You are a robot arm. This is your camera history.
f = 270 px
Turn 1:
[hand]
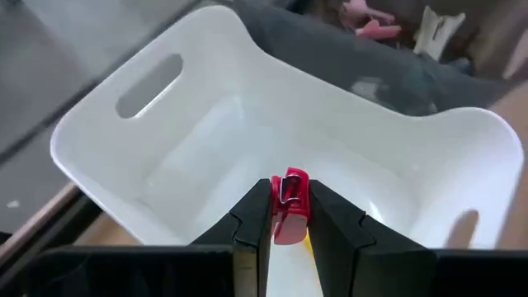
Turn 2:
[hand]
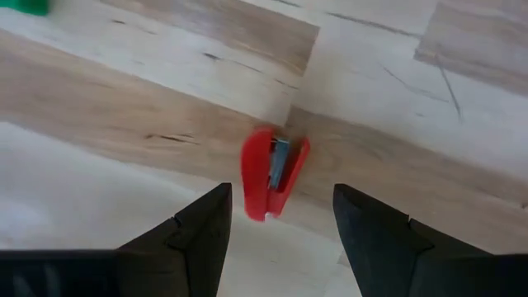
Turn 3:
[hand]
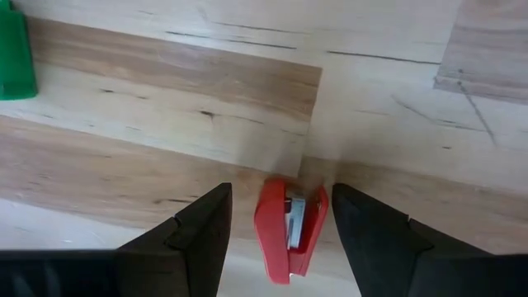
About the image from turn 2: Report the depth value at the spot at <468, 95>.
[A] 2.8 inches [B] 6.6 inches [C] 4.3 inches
[C]
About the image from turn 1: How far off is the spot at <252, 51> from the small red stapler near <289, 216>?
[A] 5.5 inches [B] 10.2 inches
[A]
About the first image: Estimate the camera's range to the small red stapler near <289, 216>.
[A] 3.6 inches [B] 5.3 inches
[A]
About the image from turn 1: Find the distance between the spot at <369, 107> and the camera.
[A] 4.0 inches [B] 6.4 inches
[B]
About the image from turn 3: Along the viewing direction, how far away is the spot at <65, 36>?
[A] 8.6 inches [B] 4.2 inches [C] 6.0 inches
[B]
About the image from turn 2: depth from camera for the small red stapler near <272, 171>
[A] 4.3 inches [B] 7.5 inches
[A]
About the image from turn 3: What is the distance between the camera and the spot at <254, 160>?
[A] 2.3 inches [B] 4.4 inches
[B]
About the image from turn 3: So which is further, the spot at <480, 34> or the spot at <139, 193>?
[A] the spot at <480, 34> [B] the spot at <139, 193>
[B]
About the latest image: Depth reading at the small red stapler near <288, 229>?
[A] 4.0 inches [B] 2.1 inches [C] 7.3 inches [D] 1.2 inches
[A]
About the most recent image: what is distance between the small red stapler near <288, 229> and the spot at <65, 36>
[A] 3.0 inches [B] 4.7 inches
[B]
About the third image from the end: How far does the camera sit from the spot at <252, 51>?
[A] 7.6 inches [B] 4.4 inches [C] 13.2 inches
[A]
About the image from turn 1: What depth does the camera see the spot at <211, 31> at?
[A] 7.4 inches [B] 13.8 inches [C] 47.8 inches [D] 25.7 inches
[A]
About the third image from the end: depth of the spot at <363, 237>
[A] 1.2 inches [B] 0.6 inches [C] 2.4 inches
[C]
